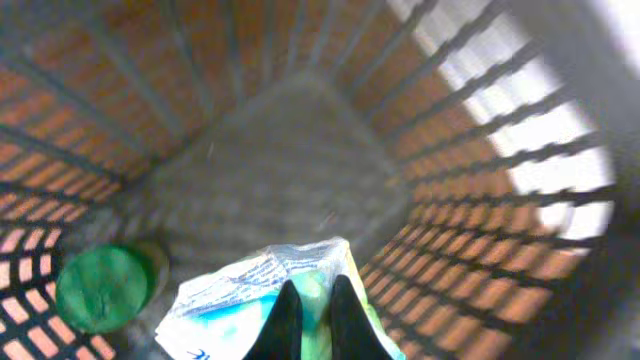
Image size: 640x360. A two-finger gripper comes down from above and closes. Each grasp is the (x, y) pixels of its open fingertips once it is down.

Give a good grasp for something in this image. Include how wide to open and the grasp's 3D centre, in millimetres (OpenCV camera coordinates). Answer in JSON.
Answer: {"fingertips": [[94, 237], [142, 325]], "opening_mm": 88, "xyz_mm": [-178, 89, 282]}

